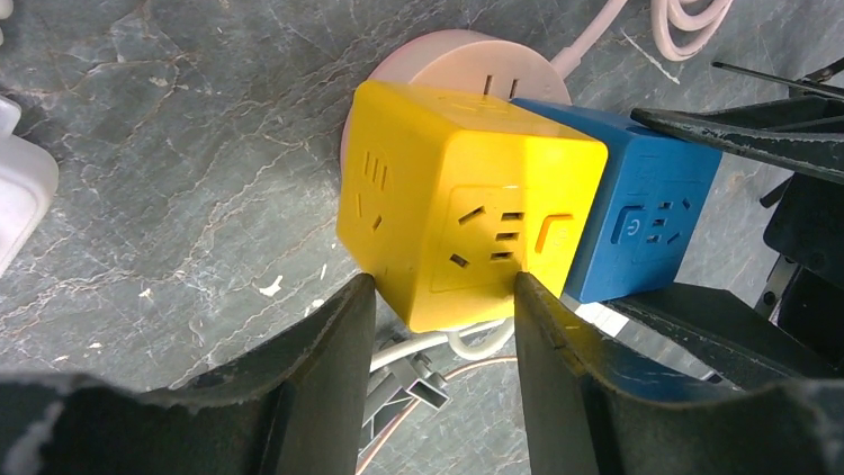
Locate the round pink disc with one point. Write NOT_FOUND for anything that's not in the picture.
Answer: (459, 56)
